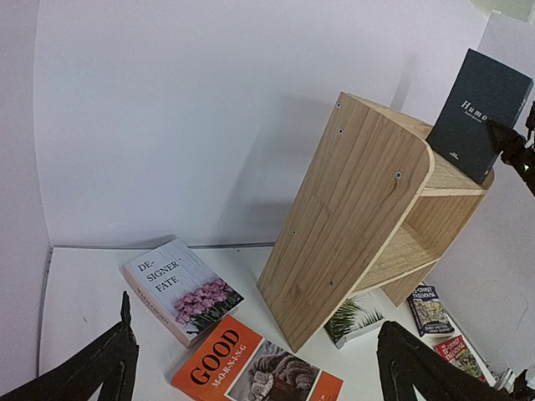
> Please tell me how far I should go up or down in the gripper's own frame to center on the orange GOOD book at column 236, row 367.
37.8 centimeters down
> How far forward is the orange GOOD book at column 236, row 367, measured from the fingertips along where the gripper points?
21.0 centimeters
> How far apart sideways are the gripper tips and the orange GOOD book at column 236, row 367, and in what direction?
4.1 centimeters to the left
